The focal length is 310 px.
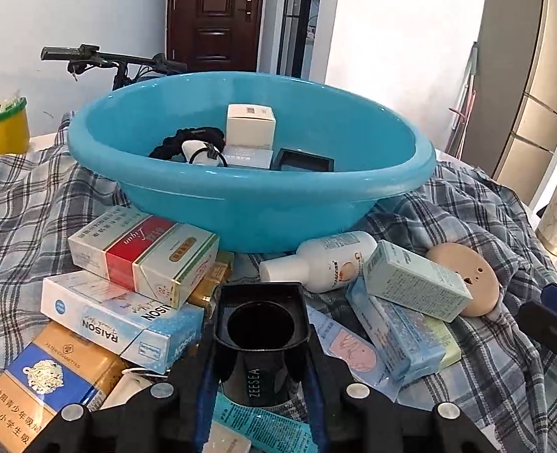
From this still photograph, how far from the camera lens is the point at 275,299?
0.336 feet

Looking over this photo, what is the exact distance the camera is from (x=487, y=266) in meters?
0.239

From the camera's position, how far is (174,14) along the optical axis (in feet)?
10.053

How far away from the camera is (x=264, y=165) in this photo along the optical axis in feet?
1.087

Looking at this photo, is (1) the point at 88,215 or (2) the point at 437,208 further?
(2) the point at 437,208

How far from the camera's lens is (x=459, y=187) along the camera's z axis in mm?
414

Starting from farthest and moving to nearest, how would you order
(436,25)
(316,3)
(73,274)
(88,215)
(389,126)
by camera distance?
(316,3), (436,25), (389,126), (88,215), (73,274)

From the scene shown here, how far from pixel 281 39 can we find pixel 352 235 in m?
3.171

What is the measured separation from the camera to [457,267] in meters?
0.237

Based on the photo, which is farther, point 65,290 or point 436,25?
point 436,25

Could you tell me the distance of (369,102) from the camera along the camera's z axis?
0.353 m

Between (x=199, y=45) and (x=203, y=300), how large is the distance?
4.178 m

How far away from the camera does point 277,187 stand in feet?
0.483

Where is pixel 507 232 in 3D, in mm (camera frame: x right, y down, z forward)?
(285, 0, 302)

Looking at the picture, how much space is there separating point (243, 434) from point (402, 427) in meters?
0.098

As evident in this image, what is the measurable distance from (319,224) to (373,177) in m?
0.056

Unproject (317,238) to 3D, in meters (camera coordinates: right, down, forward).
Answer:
(0.029, 0.008, 0.223)

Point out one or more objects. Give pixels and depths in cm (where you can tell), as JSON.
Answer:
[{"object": "blue basin", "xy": [250, 211]}, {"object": "ZEESEA container", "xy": [260, 340], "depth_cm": 10.8}]
